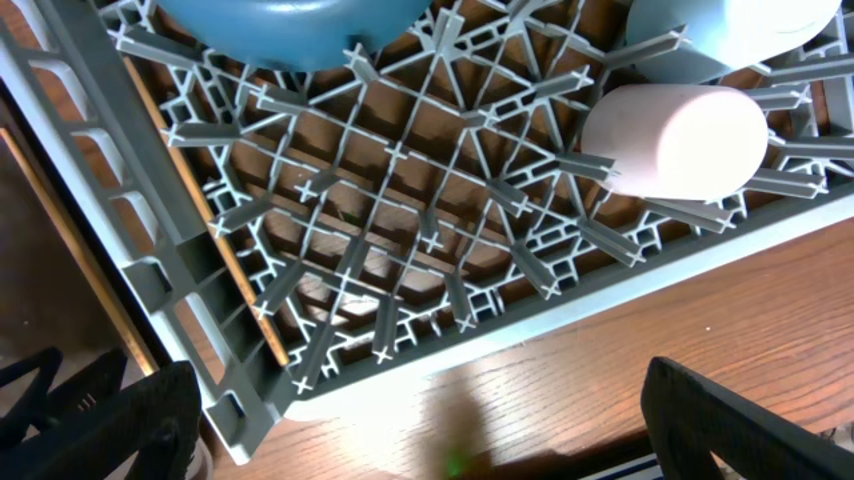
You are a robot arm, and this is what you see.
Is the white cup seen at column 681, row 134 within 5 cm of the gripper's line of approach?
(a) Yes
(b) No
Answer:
b
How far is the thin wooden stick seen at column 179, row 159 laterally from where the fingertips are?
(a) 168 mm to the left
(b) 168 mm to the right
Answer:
a
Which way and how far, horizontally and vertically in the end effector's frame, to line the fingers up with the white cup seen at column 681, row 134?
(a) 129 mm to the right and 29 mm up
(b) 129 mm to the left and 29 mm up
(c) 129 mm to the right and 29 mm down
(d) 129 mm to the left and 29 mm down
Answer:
a
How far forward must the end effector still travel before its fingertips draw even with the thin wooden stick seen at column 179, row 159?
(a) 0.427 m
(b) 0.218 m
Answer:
b
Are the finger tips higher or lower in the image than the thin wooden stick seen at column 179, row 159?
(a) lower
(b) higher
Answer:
a
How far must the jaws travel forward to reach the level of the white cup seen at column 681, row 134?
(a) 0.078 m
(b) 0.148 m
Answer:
b
